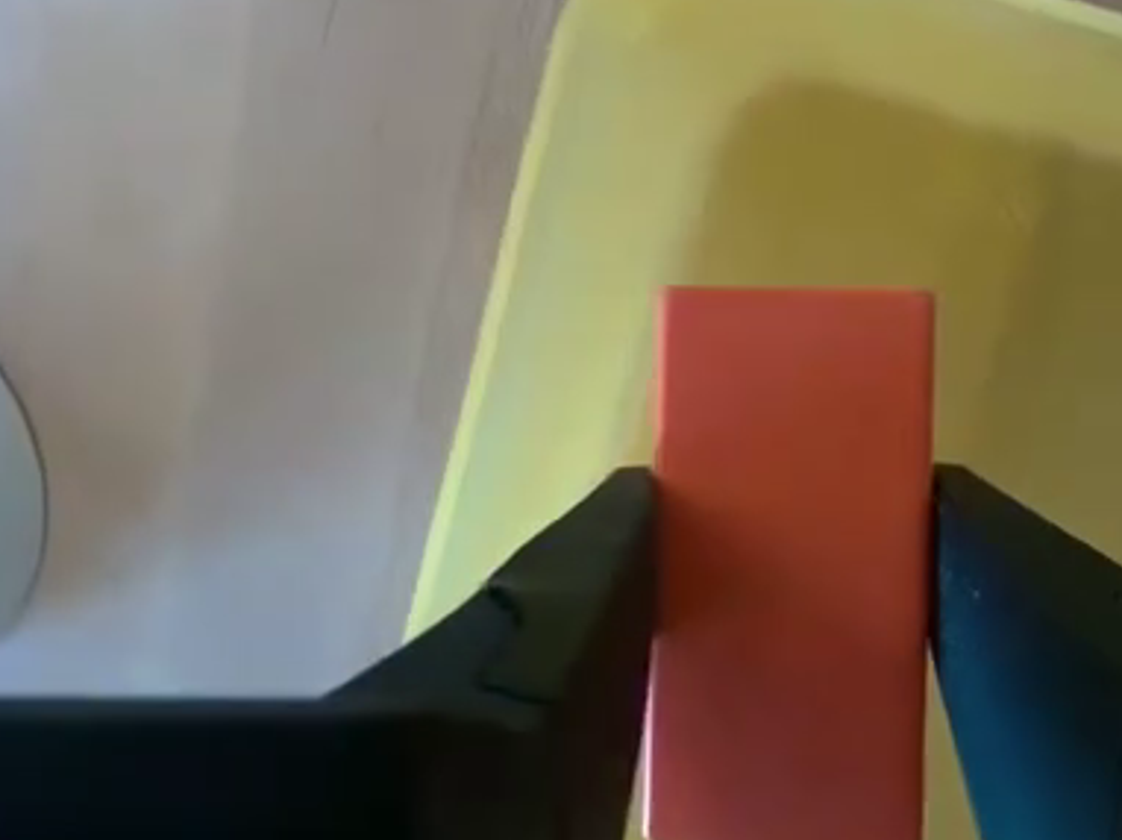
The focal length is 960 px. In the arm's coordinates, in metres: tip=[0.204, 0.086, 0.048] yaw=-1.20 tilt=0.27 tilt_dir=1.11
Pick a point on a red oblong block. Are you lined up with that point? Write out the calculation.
Red oblong block: pixel (794, 456)
Where the gripper would land: (793, 518)
Gap right in the picture ≈ 0.001 m
Gap up in the picture ≈ 0.010 m
Picture right, in the arm's axes = (cos(yaw), sin(yaw)) = (cos(-1.20), sin(-1.20)) = (0.362, -0.932)
Picture up, in the arm's axes = (-sin(yaw), cos(yaw)) = (0.932, 0.362)
Move = gap right * picture right + gap up * picture up = 0.001 * (0.362, -0.932) + 0.010 * (0.932, 0.362) = (0.010, 0.003) m
Target = tip + move = (0.204, 0.086) + (0.010, 0.003) = (0.214, 0.089) m
Distance to move = sqrt(0.010^2 + 0.003^2) = 0.010 m
Lined up (within 0.02 m)? 0.010 < 0.02, so yes
